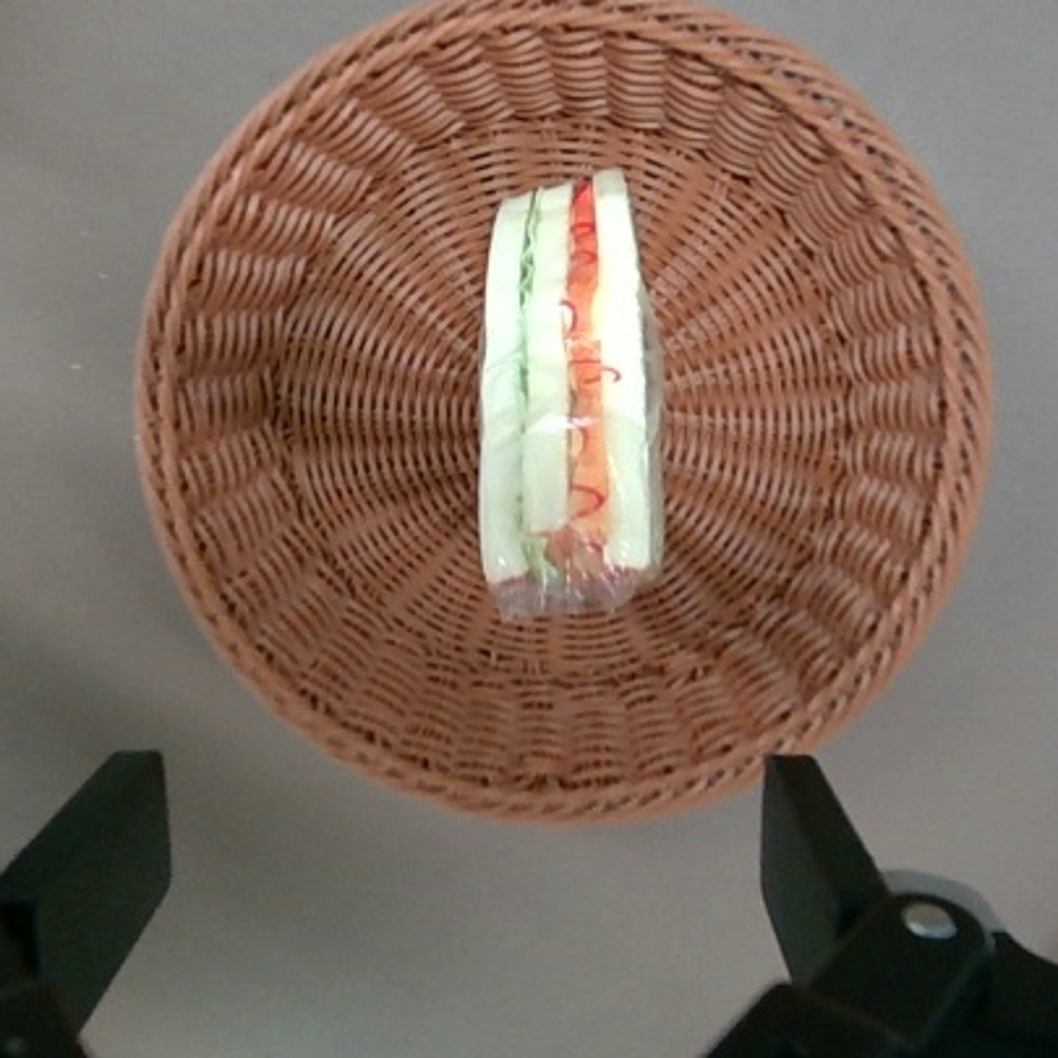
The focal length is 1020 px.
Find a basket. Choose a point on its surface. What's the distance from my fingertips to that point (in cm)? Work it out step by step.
Where the fingertips would meet: pixel (472, 769), depth ≈ 16.3 cm
Basket: pixel (312, 359), depth ≈ 39.0 cm
Ahead = object depth − fingertip depth = 39.0 − 16.3 = 22.7 cm
Right of the fingertips ≈ -7.8 cm
Down from the fingertips ≈ -8.5 cm
Distance = √(ahead² + right² + down²) = √(22.7² + (-7.8)² + (-8.5)²) = 25.5 cm
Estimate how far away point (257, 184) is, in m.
0.341
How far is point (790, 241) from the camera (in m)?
0.371
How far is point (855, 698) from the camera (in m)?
0.354
